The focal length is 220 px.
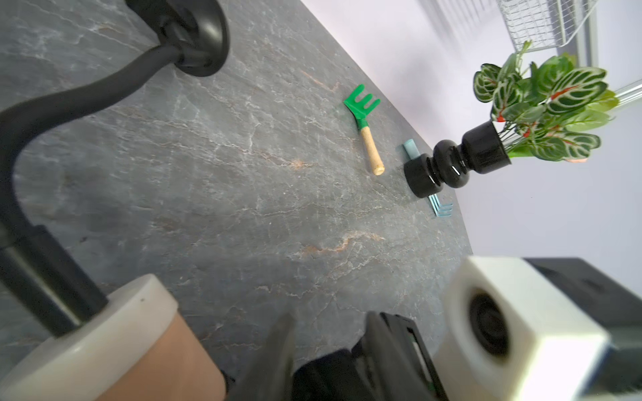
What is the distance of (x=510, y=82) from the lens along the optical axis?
356mm

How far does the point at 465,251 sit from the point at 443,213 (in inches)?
6.10

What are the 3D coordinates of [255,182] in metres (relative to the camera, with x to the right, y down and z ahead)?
(-0.069, -0.014, 0.230)

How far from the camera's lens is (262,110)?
0.27 m

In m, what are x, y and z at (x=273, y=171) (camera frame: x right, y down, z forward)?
(-0.056, -0.027, 0.250)

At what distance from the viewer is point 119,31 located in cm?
18.5

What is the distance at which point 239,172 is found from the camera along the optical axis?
0.22 m

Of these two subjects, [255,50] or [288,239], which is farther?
[255,50]

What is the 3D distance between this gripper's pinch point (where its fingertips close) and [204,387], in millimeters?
51

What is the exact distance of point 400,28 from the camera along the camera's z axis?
20.06 inches

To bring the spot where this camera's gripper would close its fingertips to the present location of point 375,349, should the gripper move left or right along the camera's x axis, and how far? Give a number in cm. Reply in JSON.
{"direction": "right", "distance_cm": 1.8}

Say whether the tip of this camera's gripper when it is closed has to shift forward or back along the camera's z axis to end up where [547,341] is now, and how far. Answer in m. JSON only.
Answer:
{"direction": "back", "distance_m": 0.038}

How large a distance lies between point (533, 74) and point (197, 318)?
0.55 metres

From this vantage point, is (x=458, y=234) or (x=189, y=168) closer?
(x=189, y=168)

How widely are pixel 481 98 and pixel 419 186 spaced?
0.19m

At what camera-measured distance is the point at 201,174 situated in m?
0.19

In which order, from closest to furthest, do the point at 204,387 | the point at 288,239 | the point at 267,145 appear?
the point at 204,387 → the point at 288,239 → the point at 267,145

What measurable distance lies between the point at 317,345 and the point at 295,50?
0.39 m

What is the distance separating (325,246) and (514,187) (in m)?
0.78

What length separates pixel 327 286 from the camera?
0.25 m

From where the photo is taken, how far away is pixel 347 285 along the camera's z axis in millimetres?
273

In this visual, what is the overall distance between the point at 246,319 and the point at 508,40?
77.0 centimetres

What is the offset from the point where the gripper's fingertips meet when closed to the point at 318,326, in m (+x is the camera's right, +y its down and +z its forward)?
(-0.006, 0.070, 0.130)

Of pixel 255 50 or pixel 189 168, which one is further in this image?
pixel 255 50

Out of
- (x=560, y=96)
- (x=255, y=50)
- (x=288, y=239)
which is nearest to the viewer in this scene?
(x=288, y=239)

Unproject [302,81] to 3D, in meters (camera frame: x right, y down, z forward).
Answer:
(-0.033, -0.170, 0.351)

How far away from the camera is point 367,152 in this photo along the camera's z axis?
1.311 ft
